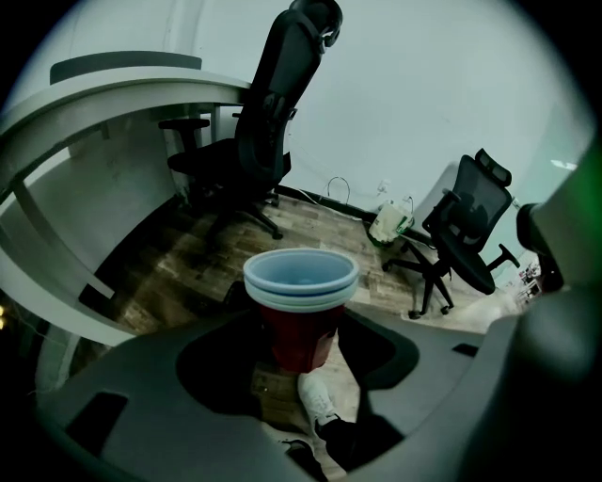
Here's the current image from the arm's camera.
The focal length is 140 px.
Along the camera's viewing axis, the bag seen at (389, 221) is 95 cm out.
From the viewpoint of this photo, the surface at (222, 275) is 66 cm away.
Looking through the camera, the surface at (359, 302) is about 71 cm away.
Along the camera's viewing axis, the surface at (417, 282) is 89 cm out.
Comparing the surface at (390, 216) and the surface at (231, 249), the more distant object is the surface at (390, 216).
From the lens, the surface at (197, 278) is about 62 cm away.
